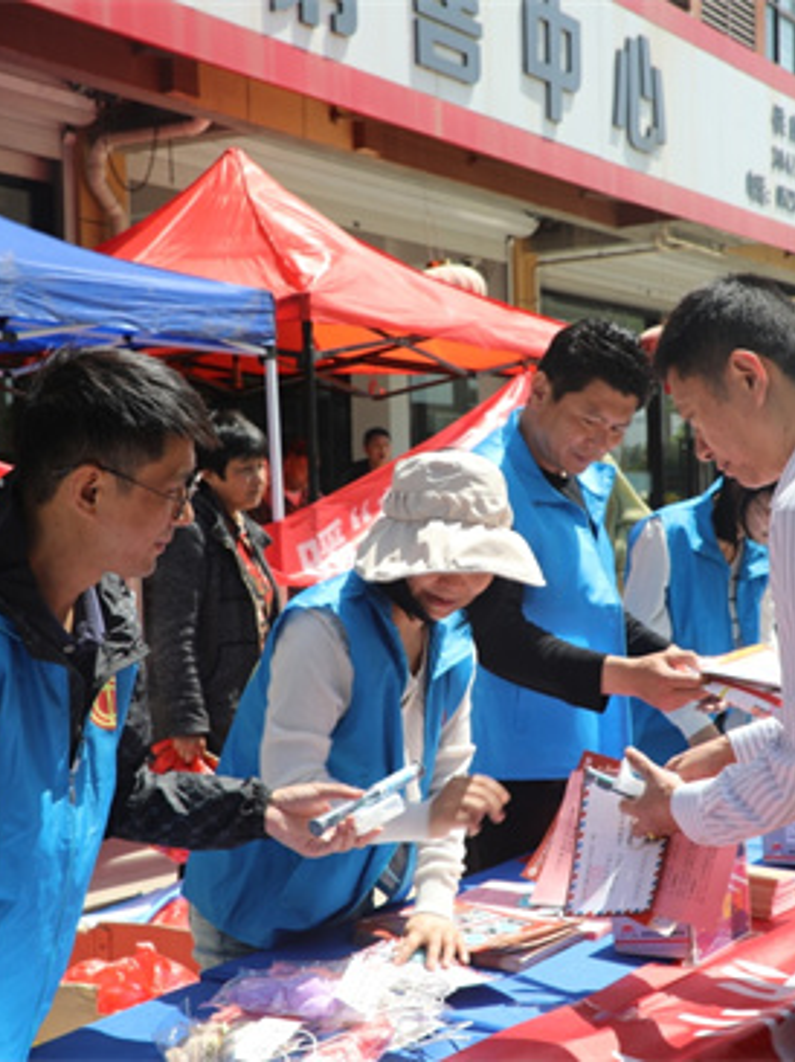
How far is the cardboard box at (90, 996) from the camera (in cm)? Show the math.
Edges: (35, 1037), (196, 970)
True size ≈ 36.7 cm
Size in pixels = √((196 − 35)² + (1037 − 970)²) = 174 px
Focal length ≈ 1310 px
Depth = focal length × true size ÷ size in pixels = 1310 × 36.7 ÷ 174 = 276.3 cm
